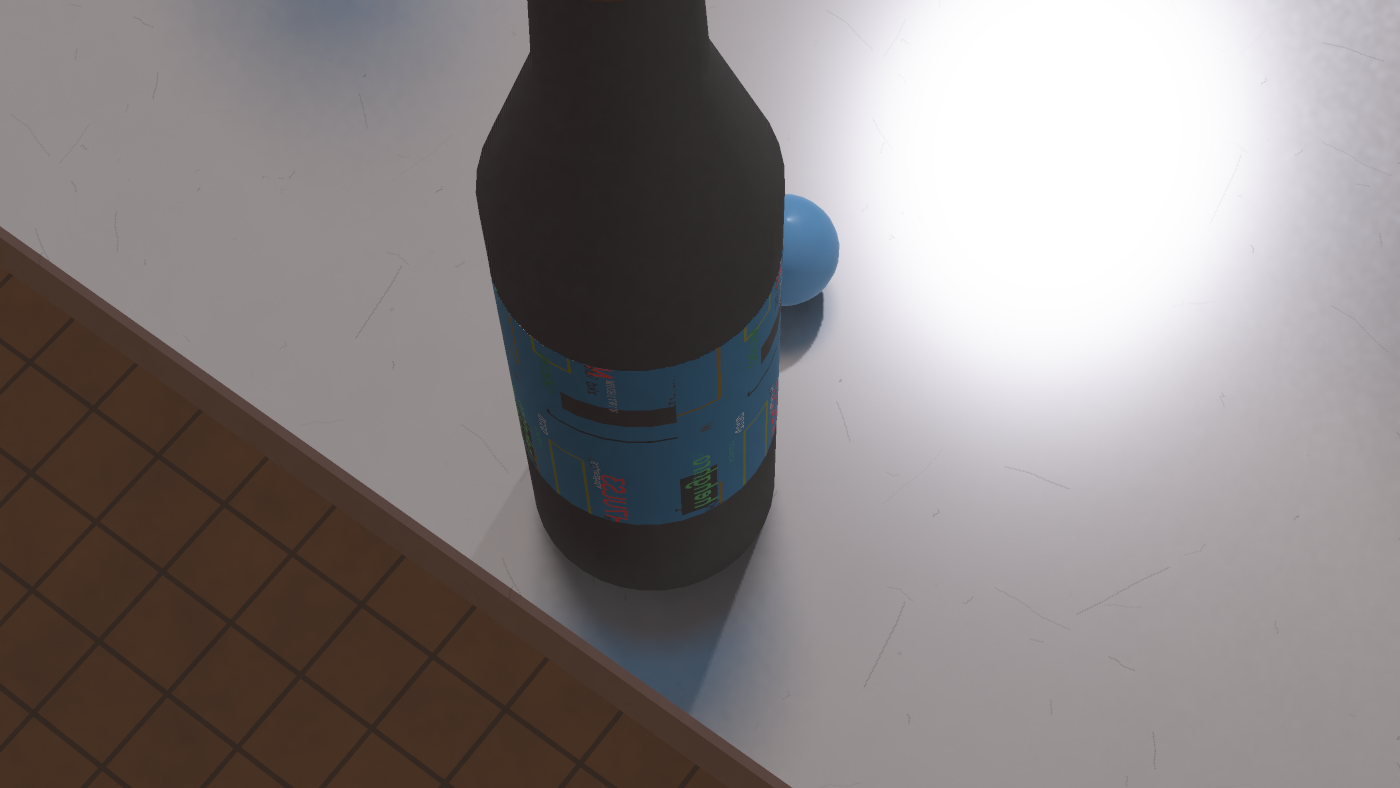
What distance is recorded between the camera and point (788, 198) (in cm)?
56.0

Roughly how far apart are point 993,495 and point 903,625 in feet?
0.14

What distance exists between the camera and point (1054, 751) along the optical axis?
52.1cm

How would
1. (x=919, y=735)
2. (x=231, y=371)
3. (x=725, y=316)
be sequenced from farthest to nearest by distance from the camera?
1. (x=231, y=371)
2. (x=919, y=735)
3. (x=725, y=316)

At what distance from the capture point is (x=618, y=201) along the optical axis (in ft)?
1.31

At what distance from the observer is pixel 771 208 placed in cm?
42.4

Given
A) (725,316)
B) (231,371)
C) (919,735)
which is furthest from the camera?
(231,371)

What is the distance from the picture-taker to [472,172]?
59.6 centimetres

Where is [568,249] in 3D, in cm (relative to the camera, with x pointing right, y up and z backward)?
(-2.4, 2.7, -41.0)

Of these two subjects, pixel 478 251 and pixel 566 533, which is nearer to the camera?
pixel 566 533

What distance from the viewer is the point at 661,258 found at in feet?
1.34

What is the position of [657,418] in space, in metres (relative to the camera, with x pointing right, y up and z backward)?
(-0.009, -0.005, -0.457)

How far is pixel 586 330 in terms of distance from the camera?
426 millimetres

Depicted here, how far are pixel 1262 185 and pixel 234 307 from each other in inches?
10.72

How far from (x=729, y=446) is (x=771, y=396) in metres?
0.02

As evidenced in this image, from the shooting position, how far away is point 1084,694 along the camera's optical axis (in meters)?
0.53

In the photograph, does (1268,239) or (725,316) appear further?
(1268,239)

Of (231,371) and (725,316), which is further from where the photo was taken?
(231,371)

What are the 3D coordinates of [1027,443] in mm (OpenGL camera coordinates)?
(82, -12, -557)

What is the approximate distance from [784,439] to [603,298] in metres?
0.15

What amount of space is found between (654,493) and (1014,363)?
0.12m

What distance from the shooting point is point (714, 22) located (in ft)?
2.02

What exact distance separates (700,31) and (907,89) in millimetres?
234
